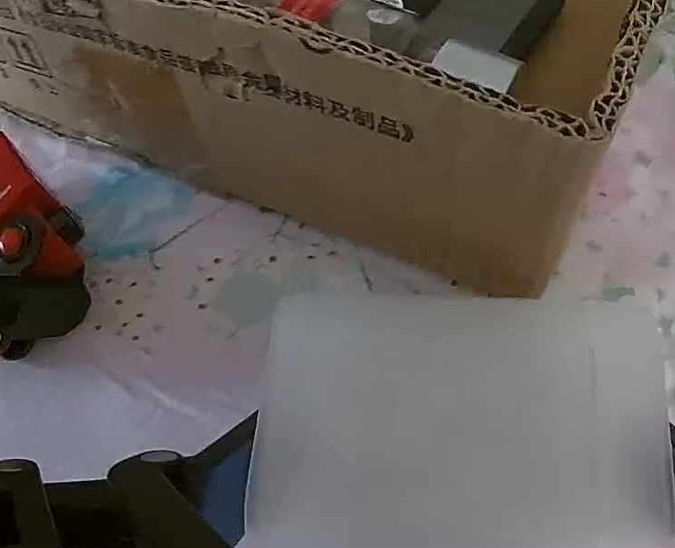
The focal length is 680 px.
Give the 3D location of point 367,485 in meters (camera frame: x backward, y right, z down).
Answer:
(-0.120, 0.005, 0.039)

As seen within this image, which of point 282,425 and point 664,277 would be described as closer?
point 282,425

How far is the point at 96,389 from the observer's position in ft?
0.593

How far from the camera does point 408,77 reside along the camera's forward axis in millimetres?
118

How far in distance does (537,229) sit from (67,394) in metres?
0.134

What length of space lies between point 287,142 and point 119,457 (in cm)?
9.4

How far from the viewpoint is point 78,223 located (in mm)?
186

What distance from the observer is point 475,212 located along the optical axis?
14.4 cm

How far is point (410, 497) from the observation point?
0.387 feet

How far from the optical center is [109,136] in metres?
0.201

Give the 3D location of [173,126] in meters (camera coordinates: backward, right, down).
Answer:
(-0.175, -0.045, -0.039)

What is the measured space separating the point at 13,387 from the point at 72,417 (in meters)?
0.023

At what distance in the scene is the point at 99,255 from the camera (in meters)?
0.200

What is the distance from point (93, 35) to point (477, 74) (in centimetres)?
9.6

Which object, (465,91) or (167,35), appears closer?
(465,91)

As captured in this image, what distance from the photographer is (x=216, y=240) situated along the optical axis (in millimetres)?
198

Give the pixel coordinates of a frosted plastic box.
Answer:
[465,418]

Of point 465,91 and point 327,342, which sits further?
point 327,342
